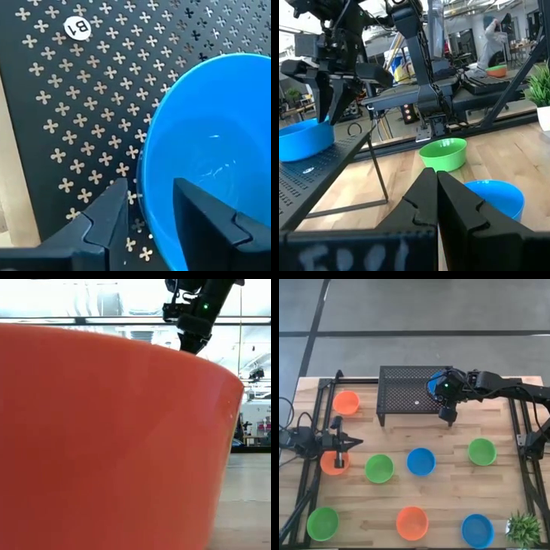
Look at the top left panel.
the blue mini bowl at x=256, y=166 sideways correction (metres; positive means right) = +0.067
TCP to the blue mini bowl at x=256, y=166 along tool axis (metres) = 0.055
